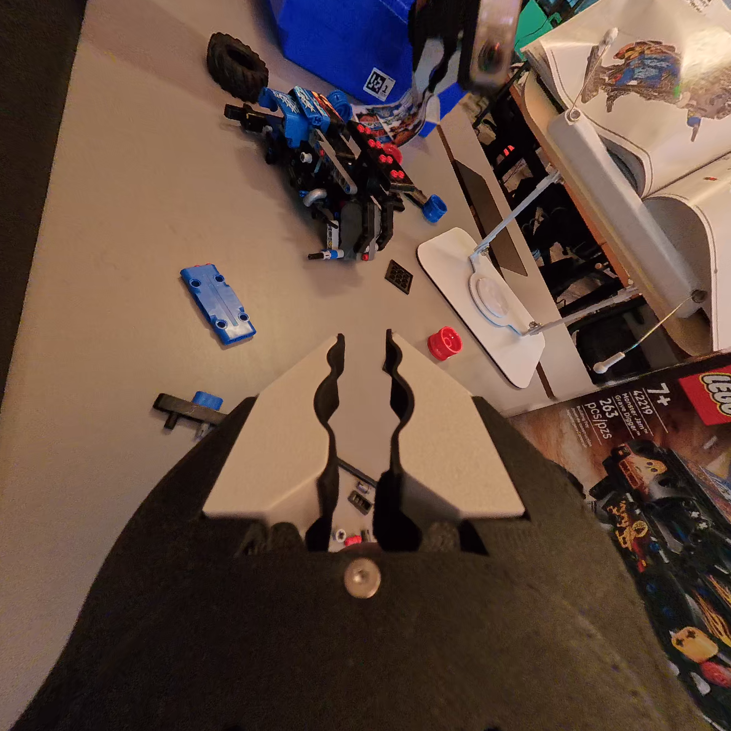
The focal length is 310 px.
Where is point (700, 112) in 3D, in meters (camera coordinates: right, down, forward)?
(0.270, -0.204, 0.247)

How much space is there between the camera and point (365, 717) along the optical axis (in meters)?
0.04

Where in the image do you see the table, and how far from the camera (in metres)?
(118, 198), 0.201 metres

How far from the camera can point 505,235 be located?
57.2 centimetres

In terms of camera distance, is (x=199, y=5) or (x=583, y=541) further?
(x=199, y=5)

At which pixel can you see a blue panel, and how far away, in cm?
[217,302], 20.3 cm

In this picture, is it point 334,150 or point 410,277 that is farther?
point 410,277

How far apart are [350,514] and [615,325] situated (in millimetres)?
1435

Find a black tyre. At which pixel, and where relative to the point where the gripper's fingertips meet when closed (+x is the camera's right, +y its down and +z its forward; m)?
[237,65], offset (-0.120, -0.266, 0.135)

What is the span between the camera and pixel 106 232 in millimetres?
189

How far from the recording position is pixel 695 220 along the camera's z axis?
0.24m

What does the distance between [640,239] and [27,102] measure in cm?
44.2

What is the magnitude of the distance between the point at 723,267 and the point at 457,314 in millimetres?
213

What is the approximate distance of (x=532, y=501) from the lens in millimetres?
65

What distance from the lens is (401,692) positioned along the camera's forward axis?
0.127 ft

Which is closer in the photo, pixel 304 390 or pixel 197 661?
pixel 197 661

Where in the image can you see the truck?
(336, 178)

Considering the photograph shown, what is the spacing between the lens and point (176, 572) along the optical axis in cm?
5.3

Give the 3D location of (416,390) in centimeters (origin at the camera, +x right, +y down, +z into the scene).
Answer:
(1.6, 0.8, 9.7)

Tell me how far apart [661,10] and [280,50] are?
0.40 meters

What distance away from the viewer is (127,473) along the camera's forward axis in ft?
0.49
